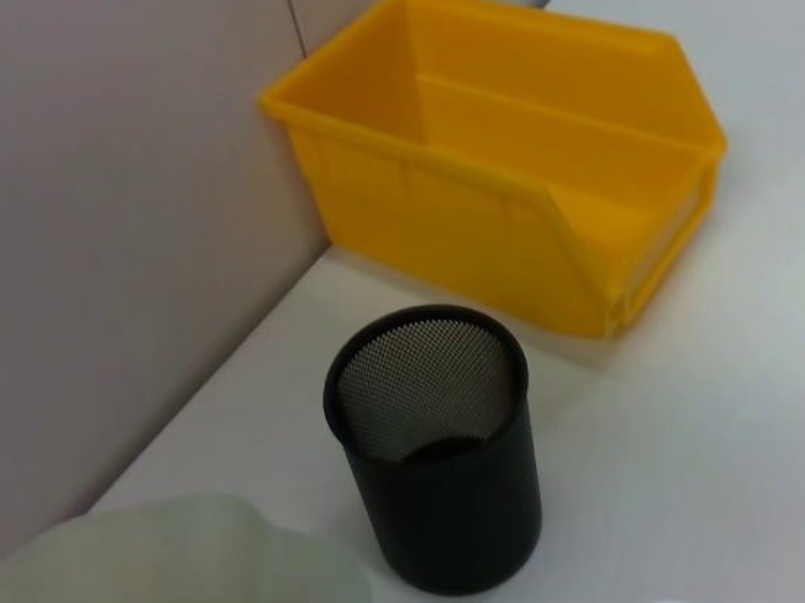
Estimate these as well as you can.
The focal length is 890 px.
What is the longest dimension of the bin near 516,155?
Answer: 243mm
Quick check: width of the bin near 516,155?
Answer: 168mm
